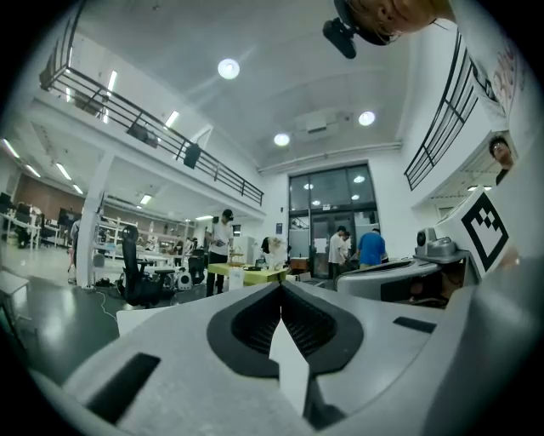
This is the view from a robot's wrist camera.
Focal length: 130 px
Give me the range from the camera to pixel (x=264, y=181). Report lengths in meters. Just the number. 6.31
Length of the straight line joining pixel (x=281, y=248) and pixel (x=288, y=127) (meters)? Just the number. 4.71
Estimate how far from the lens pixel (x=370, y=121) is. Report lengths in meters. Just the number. 2.88
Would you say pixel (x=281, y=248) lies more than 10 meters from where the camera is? No
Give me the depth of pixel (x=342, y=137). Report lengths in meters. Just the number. 4.31
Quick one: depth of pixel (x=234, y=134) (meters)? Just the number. 4.37
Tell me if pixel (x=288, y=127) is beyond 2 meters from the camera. Yes
